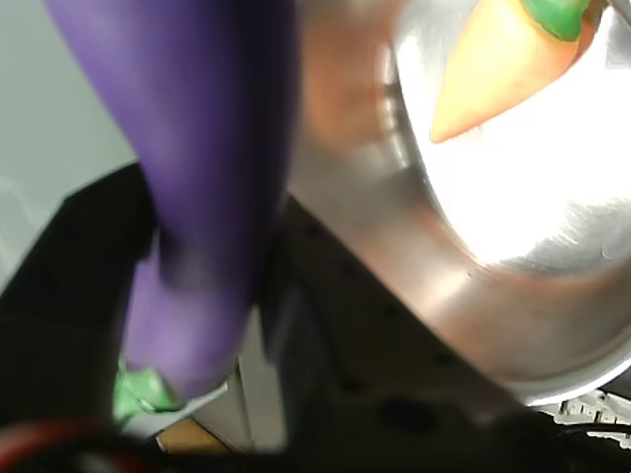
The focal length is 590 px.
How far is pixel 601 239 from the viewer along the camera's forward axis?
27.5 centimetres

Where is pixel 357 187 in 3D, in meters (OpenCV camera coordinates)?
(0.024, -0.028, 0.333)

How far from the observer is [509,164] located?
303mm

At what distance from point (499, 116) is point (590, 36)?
74 millimetres

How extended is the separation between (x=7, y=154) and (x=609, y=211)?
0.418 meters

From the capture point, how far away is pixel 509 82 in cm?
26.1

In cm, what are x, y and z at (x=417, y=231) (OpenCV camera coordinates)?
(6.0, -0.3, 34.0)

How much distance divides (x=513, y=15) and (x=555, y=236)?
0.400ft

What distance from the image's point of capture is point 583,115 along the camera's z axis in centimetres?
26.1

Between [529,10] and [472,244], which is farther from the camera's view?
[472,244]

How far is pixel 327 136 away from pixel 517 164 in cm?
10.6

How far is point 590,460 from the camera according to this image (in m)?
0.313

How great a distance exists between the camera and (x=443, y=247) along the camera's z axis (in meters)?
0.339

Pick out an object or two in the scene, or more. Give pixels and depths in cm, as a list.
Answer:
- toy carrot (515, 51): 24.2 cm

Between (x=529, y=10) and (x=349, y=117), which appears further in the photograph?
(x=349, y=117)

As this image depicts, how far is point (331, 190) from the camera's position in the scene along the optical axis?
32.5 cm

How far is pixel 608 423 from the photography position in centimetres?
30.6
